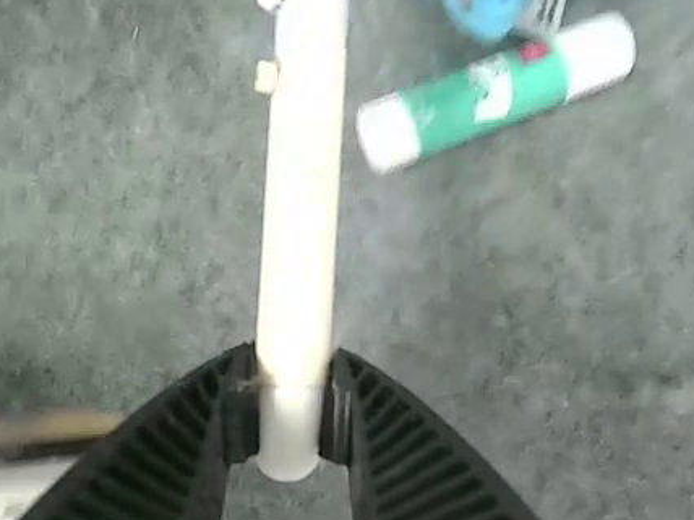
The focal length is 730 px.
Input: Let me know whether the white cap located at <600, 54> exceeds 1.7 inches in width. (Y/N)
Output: N.
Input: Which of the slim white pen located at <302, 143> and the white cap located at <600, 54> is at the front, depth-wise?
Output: The slim white pen.
